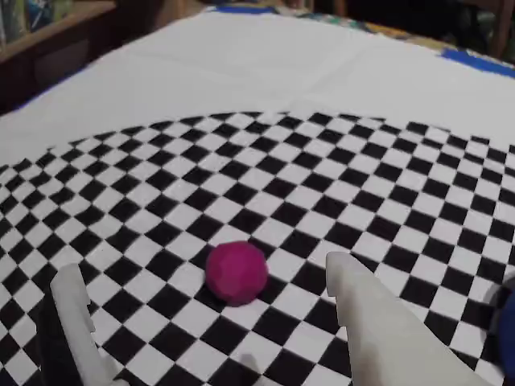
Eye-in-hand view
the ball width estimate:
1.3 inches
lens-to-ball distance:
8.6 inches
